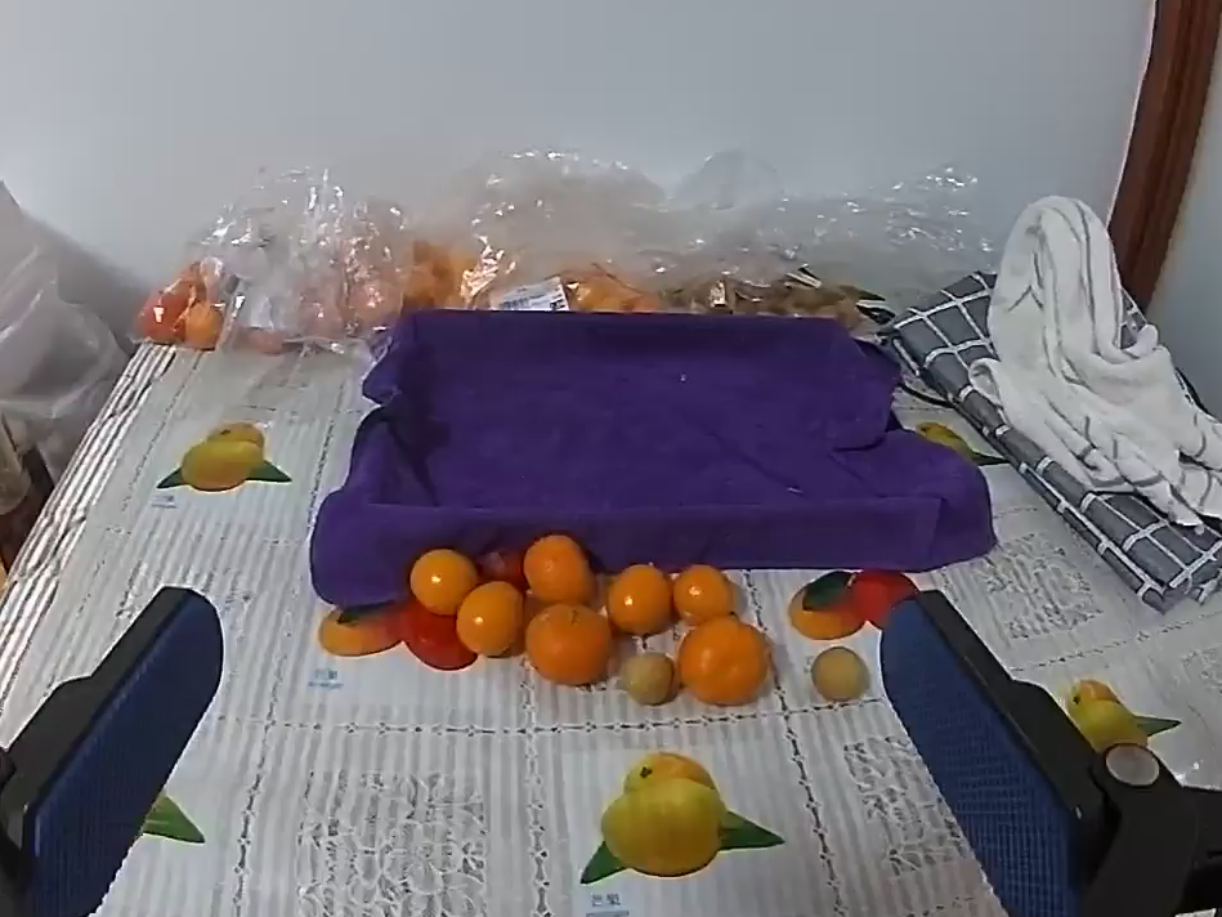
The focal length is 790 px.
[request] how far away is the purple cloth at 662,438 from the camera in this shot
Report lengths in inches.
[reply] Its depth is about 20.0 inches.
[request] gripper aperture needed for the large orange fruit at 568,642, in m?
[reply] Just about 0.040 meters.
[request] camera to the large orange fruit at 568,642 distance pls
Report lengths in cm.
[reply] 35.0 centimeters, roughly.
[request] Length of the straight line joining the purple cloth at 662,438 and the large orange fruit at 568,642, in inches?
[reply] It comes to 7.5 inches.
